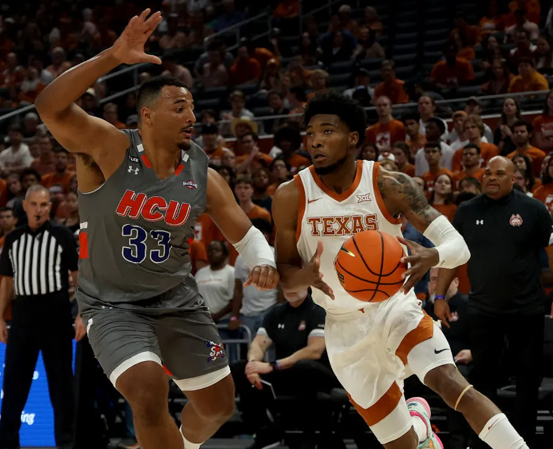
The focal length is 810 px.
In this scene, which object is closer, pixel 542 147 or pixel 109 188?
pixel 109 188

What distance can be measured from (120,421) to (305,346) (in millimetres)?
2424

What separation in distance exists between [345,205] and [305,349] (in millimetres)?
2813

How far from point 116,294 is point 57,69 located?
1297 centimetres

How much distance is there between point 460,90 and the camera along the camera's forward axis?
476 inches

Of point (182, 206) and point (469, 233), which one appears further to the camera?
point (469, 233)

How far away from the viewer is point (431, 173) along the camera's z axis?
371 inches

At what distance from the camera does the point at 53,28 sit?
61.8ft

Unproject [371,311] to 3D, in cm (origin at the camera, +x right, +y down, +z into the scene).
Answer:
(55, 51, 470)

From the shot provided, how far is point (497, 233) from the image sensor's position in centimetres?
671

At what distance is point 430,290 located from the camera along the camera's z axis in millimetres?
7551

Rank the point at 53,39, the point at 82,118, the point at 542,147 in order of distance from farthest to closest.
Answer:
the point at 53,39 > the point at 542,147 > the point at 82,118

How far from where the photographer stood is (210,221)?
9.76m

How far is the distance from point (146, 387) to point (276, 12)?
1363cm

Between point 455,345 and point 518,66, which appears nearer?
point 455,345

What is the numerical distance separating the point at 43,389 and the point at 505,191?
4.77 metres

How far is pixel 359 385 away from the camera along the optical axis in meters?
4.68

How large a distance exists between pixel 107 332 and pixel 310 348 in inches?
127

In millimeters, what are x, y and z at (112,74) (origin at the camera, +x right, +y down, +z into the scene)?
(-3085, -2830, 15258)

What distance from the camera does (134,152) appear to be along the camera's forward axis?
4598 mm

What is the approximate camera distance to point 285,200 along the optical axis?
482 centimetres

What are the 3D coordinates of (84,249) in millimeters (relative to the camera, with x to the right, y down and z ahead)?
(-1093, 143, 4609)

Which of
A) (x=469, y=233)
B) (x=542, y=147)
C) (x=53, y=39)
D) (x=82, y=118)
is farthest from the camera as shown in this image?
(x=53, y=39)
